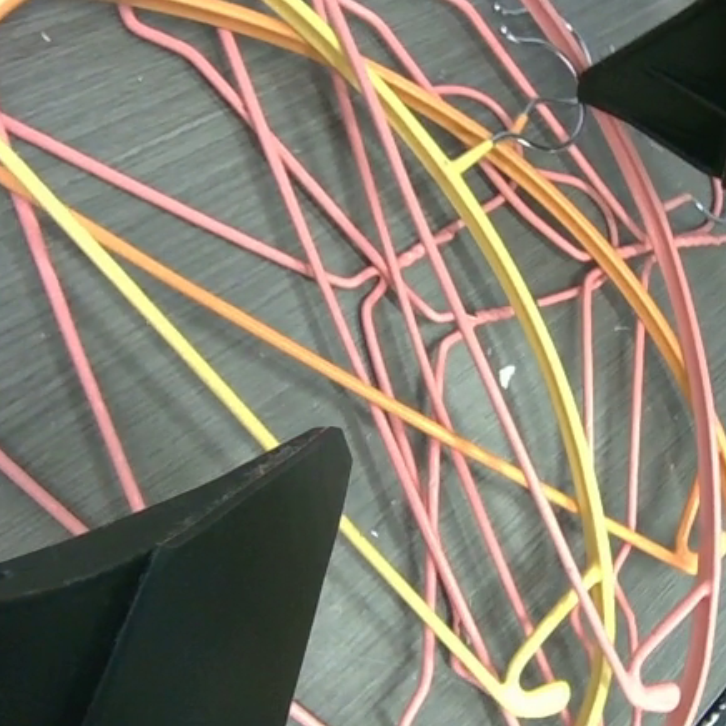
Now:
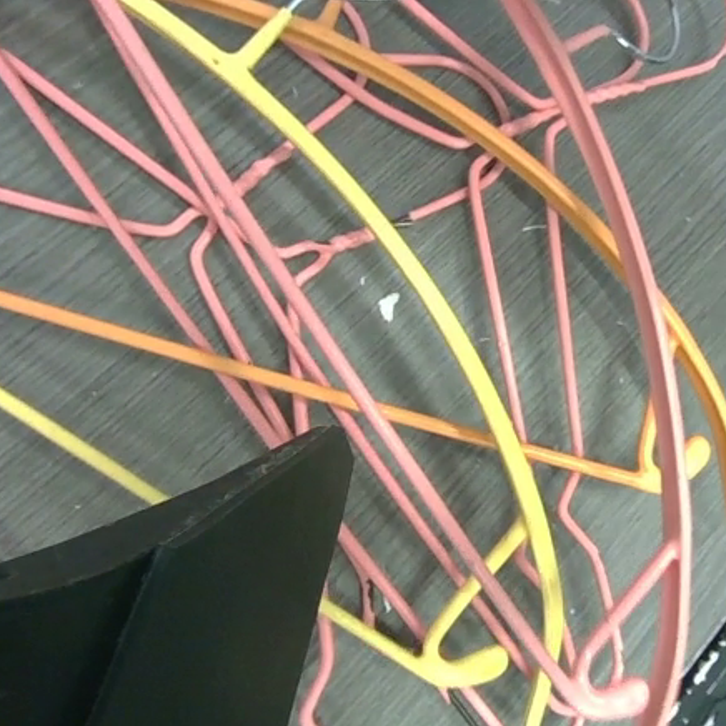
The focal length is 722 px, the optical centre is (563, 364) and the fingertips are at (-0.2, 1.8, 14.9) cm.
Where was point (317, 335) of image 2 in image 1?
[451, 388]
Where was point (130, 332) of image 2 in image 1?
[316, 363]
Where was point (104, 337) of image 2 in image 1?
[295, 356]
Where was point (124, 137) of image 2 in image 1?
[330, 197]
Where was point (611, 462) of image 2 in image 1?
[654, 538]
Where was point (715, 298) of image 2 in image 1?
out of view
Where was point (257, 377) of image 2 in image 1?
[409, 418]
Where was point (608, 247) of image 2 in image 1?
[675, 353]
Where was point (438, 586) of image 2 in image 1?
[512, 626]
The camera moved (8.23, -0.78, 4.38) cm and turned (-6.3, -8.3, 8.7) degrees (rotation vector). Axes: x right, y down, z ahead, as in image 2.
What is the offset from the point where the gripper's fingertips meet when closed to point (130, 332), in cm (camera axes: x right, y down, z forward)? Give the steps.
Same point in image 1: (316, 363)
Lens distortion: small
Corrected for the turn = (316, 363) rotated by (6.3, 8.3, -8.7) degrees = (424, 313)
Disparity in x = 424 - 130 = 294 px
Pixels from centre = 424 - 563 = -139 px
Depth = (focal length * move right - pixels from centre * move ahead) / disparity = (722 * 8.23 - (-139) * 4.38) / 294 = (5942.06 - (-608.82)) / 294 = 6550.88 / 294 = 22.3 cm
Right of the camera = (x - centre x) * depth / focal length = (130 - 563) * 22.3 / 722 = -13.4 cm
Down from the camera = (y - centre y) * depth / focal length = (332 - 364) * 22.3 / 722 = -1.0 cm
From the fingertips = (right, down, depth) - fingertips = (-13.4, -1.0, 22.3) - (-0.2, 1.8, 14.9) = (-13.2, -2.8, 7.4) cm
If I closed now, would that point be between the fingertips? no
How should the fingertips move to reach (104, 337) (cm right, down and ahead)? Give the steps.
Same point in image 1: (295, 356)
Lens distortion: small
Corrected for the turn = (295, 356) rotated by (6.3, 8.3, -8.7) degrees = (403, 310)
Disparity in x = 403 - 104 = 299 px
Pixels from centre = 403 - 563 = -160 px
Depth = (focal length * move right - pixels from centre * move ahead) / disparity = (722 * 8.23 - (-160) * 4.38) / 299 = (5942.06 - (-700.8)) / 299 = 6642.86 / 299 = 22.2 cm
Right of the camera ≈ -14.3 cm
Down from the camera ≈ -0.9 cm
From the fingertips = (right, down, depth) - fingertips = (-14.3, -0.9, 22.2) - (-0.2, 1.8, 14.9) = (-14.1, -2.7, 7.3) cm
If I closed now, would that point be between the fingertips? no
